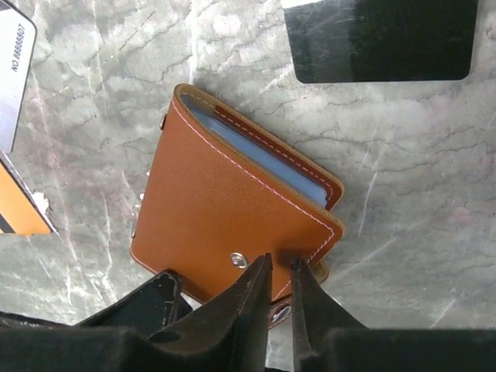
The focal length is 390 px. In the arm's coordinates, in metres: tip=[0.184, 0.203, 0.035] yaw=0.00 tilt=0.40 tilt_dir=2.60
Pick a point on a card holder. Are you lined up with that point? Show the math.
Card holder: at (225, 212)
Where the gripper would land: (303, 220)
Gap right in the image ≈ -0.025 m
Gap up in the image ≈ 0.012 m
Image right, in the arm's axes = (cos(yaw), sin(yaw)) = (cos(0.00), sin(0.00)) = (1.000, 0.000)
Image up, in the arm's axes = (-sin(yaw), cos(yaw)) = (0.000, 1.000)
Move = gap right × image right + gap up × image up = -0.025 × (1.000, 0.000) + 0.012 × (0.000, 1.000) = (-0.025, 0.012) m
Goal = tip + move = (0.184, 0.203) + (-0.025, 0.012) = (0.159, 0.215) m
Distance to move = √((-0.025)² + 0.012²) = 0.028 m
Lined up (within 0.02 m)? 0.028 ≥ 0.02, so no
